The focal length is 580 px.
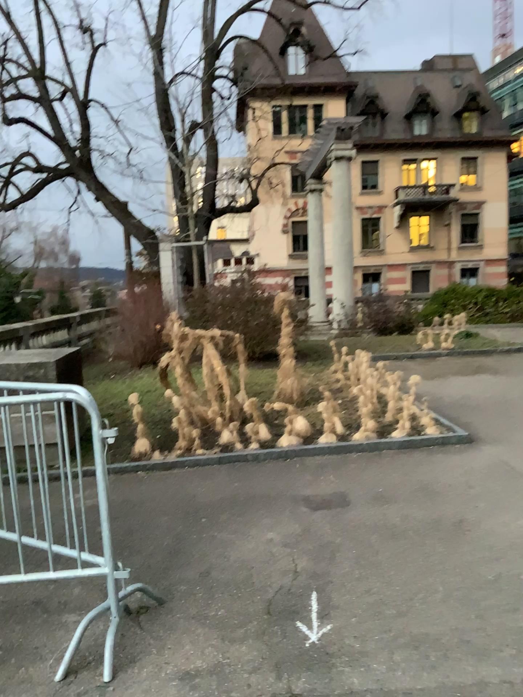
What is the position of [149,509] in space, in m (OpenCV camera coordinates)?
(-0.78, 1.19, 4.10)

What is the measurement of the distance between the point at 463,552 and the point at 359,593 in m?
0.70

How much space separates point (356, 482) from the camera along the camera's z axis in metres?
4.46

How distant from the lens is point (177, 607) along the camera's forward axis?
9.16ft

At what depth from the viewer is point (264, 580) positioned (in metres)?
3.01

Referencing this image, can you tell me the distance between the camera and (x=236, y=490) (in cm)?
441

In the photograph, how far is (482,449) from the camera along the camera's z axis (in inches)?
197

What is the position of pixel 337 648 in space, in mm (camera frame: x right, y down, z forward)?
(321, 1274, 2398)

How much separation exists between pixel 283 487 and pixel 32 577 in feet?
7.41

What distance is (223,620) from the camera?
2.66 meters

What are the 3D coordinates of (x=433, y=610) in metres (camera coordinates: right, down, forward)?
(0.78, 1.21, 2.60)

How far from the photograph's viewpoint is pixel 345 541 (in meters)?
3.39

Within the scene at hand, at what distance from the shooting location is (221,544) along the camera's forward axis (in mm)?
3457

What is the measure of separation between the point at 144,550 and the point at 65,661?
1.04 m

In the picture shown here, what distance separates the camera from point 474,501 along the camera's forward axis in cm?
383
